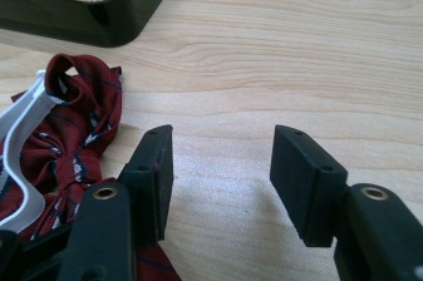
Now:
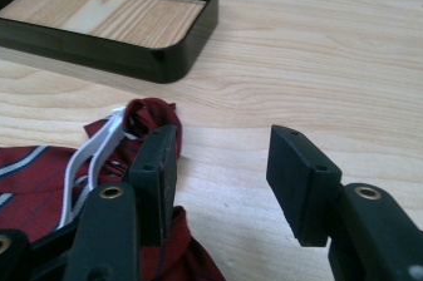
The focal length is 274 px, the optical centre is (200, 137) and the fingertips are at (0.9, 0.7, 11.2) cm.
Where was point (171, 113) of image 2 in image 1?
[111, 75]
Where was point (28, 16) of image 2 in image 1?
out of view
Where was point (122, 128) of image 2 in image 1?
[46, 90]
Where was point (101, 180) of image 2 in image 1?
[24, 154]
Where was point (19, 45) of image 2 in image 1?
out of view
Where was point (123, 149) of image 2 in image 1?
[54, 118]
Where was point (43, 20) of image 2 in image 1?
out of view
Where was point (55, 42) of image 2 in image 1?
out of view
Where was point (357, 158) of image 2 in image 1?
[324, 118]
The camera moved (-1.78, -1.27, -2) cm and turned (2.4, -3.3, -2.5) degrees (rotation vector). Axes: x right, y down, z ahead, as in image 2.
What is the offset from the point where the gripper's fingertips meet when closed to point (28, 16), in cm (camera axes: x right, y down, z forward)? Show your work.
Same point in image 1: out of view, so can't triangulate
Depth by eye ≈ 24.1 cm
Right of the camera ≈ -15.3 cm
Down from the camera ≈ -10.8 cm
From the fingertips = (right, down, depth) - fingertips = (-15.3, -10.8, 24.1) - (0.9, 0.7, 11.2) = (-16.2, -11.5, 12.9) cm
Between the fingers? no
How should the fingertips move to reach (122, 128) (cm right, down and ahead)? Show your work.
Same point in image 1: (46, 90)
Lens distortion: small
Corrected for the turn = (46, 90) rotated by (-2.4, 3.3, 2.5) degrees = (69, 97)
Shift in x = 69 - 122 = -53 px
Pixels from centre = 69 - 200 = -131 px
Depth = (focal length × move right - pixels from centre × move ahead) / shift = (274 × (-1.78) - (-131) × (-2)) / (-53) = (-487.72 - 262) / (-53) = -749.72 / (-53) = 14.1 cm
Right of the camera = (x - centre x) × depth / focal length = (122 - 200) × 14.1 / 274 = -4.0 cm
Down from the camera = (y - centre y) × depth / focal length = (128 - 137) × 14.1 / 274 = -0.5 cm
From the fingertips = (right, down, depth) - fingertips = (-4.0, -0.5, 14.1) - (0.9, 0.7, 11.2) = (-4.9, -1.2, 2.9) cm
Between the fingers? no
